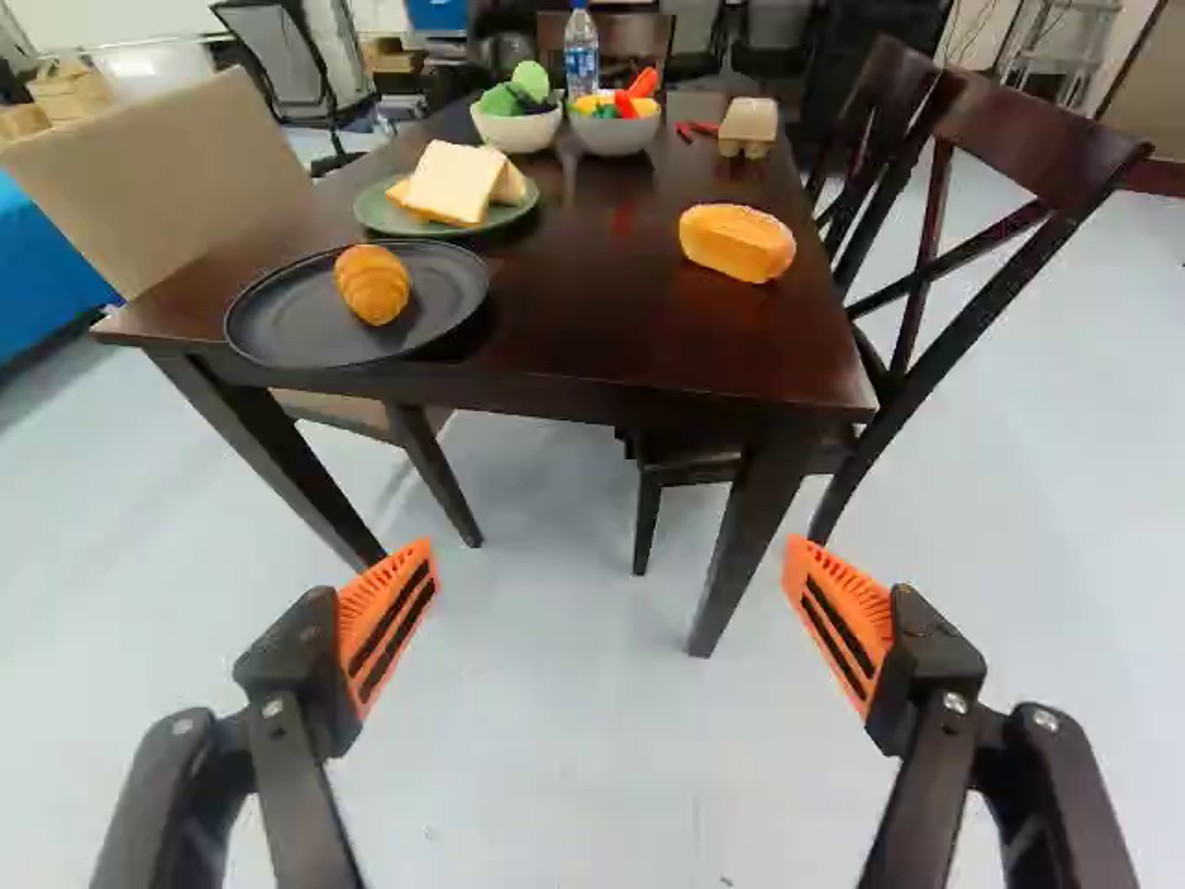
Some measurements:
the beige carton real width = 4.0 inches
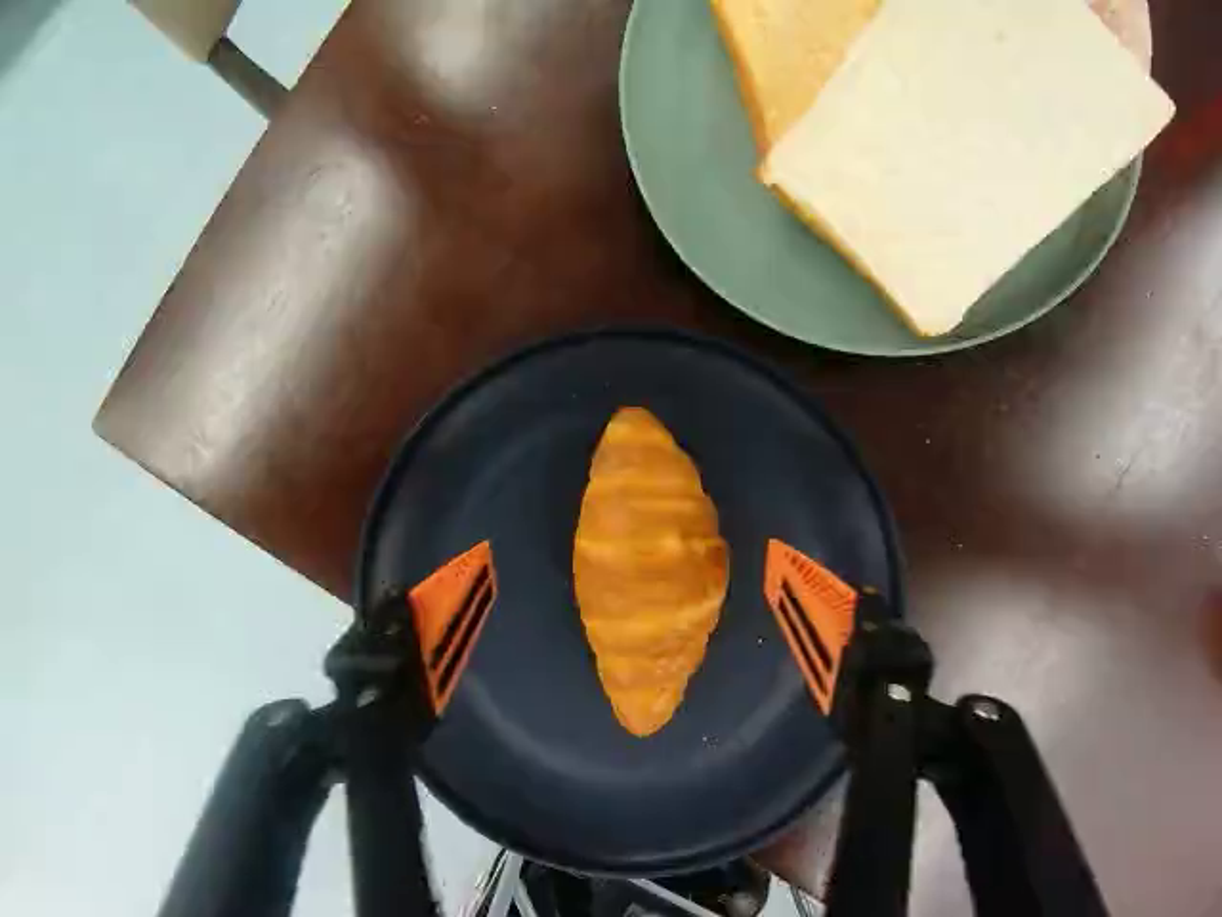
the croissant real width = 2.6 inches
